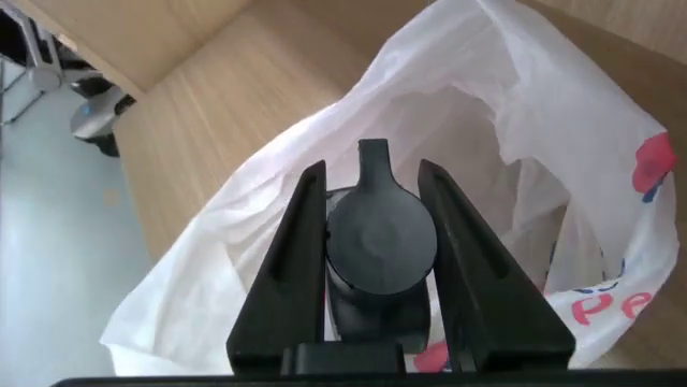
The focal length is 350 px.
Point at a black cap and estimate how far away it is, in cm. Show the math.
Location: (382, 242)
Edges: (326, 248), (415, 196)
Size in the image = sqrt((415 - 326)**2 + (248 - 196)**2) = 103 px
Actual size ~ 2.8 cm
Distance = focal length * actual size / size in the image = 350 * 2.8 / 103 = 9.5 cm
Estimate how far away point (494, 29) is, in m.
0.161
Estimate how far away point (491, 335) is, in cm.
6.6
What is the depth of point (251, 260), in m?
0.283
